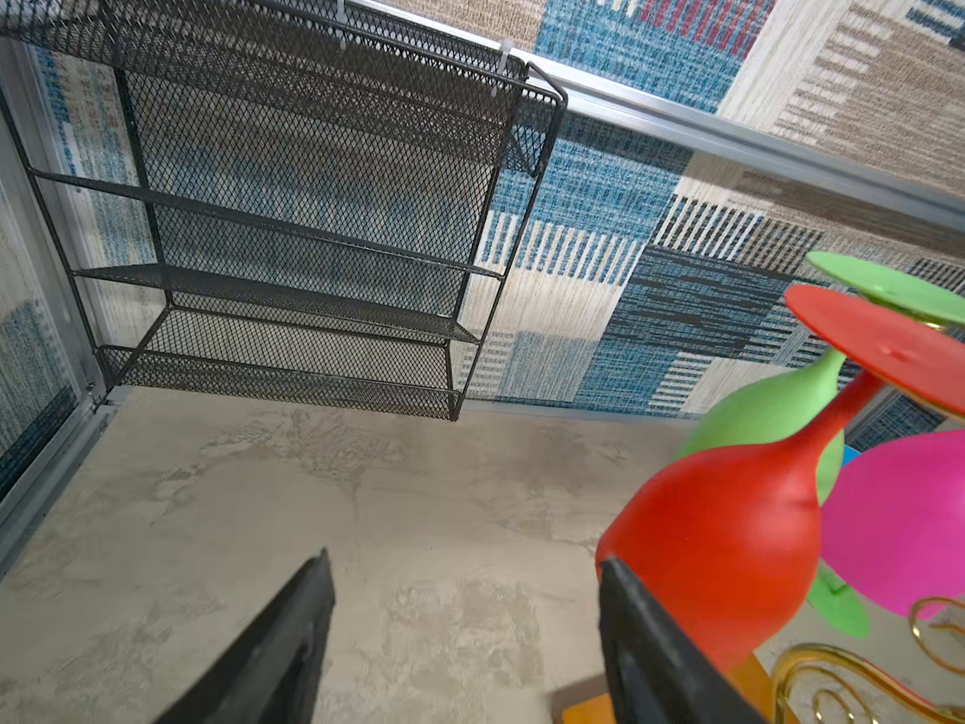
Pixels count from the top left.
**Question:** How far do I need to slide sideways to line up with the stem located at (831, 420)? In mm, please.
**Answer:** Right: 146 millimeters.

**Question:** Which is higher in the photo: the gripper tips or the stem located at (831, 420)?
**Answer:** The stem located at (831, 420).

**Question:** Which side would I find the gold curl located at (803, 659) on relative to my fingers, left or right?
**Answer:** Right.

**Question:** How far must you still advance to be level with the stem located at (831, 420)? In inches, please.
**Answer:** 2.6 inches.

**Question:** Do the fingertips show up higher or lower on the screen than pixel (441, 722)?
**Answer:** Higher.

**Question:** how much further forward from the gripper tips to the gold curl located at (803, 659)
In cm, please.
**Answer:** 7.8 centimeters.

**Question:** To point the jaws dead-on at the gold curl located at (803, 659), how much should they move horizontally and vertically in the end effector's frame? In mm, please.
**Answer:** Right: 209 millimeters; down: 181 millimeters.

